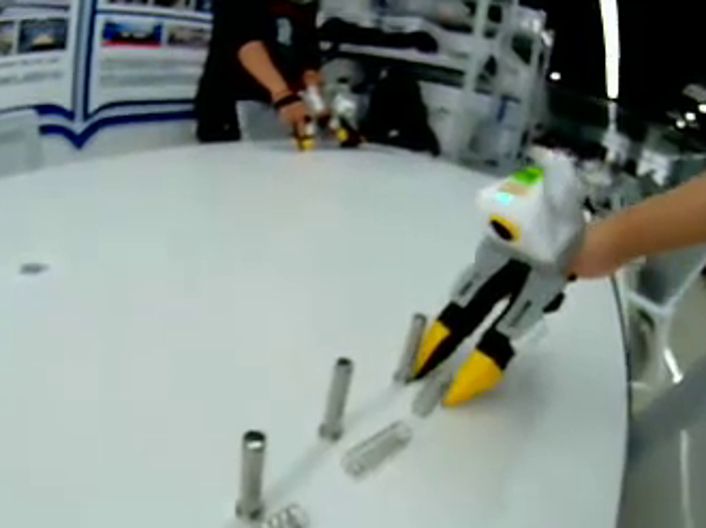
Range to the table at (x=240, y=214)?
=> 0.70 meters
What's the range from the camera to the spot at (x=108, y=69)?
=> 1.96 meters
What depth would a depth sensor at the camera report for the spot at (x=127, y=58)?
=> 2.03 meters
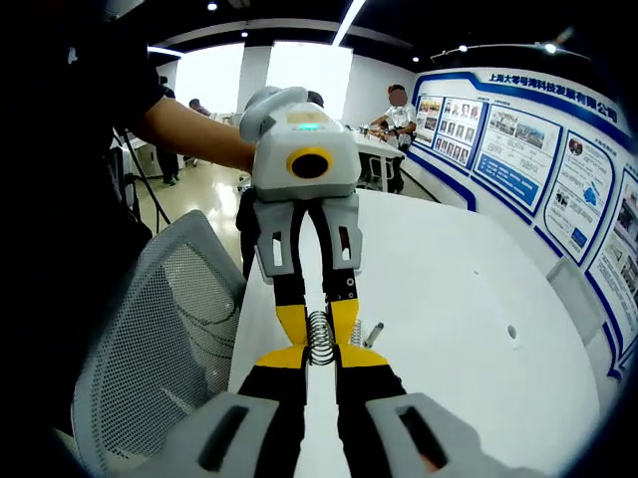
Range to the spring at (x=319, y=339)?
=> 0.13 meters
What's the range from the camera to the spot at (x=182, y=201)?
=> 2.10 meters
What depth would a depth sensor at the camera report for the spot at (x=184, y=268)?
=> 0.26 meters
